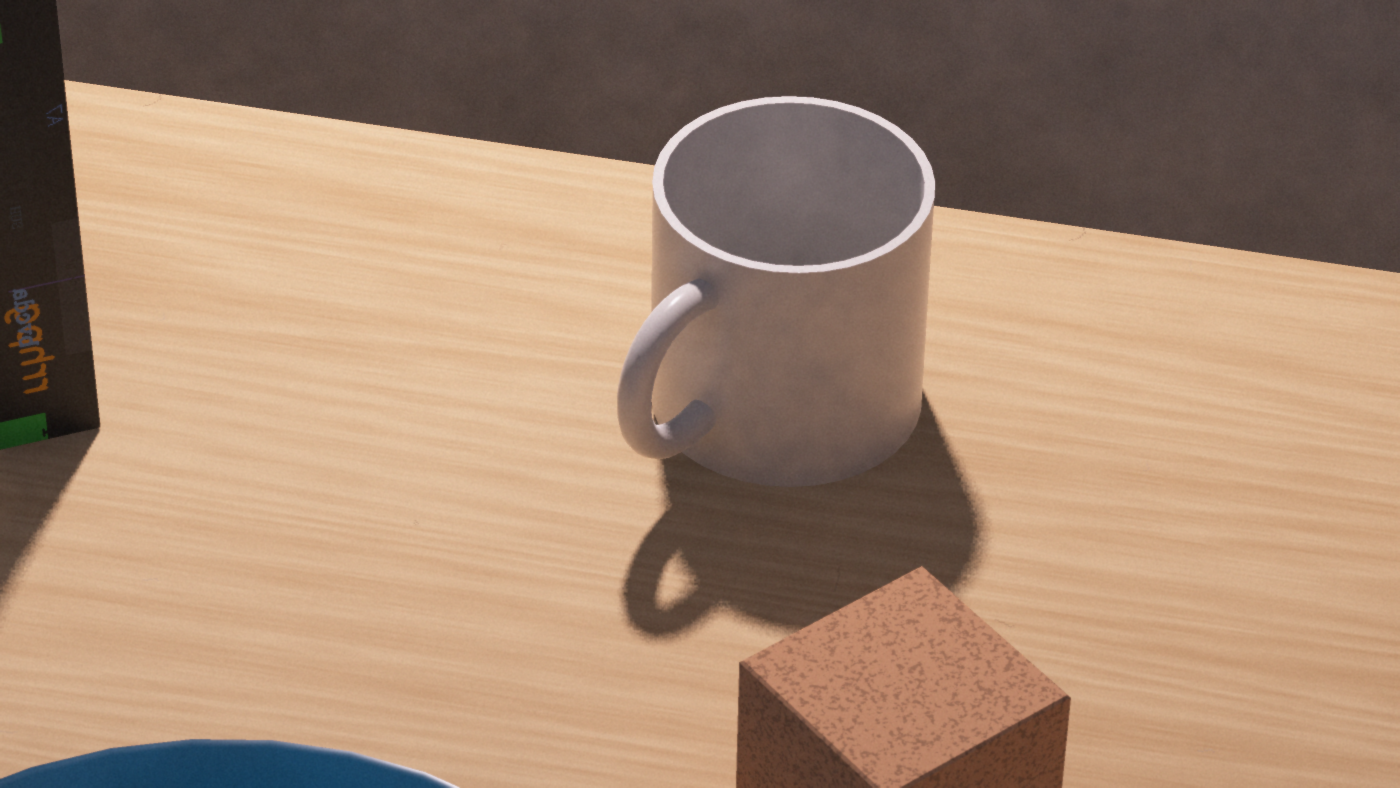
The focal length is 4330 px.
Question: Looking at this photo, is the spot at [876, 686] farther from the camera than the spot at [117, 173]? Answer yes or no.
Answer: no

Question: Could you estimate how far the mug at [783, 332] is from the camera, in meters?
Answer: 1.25

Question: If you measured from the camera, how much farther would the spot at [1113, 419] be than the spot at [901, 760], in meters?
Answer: 0.21

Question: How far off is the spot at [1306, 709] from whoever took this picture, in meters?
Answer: 1.22

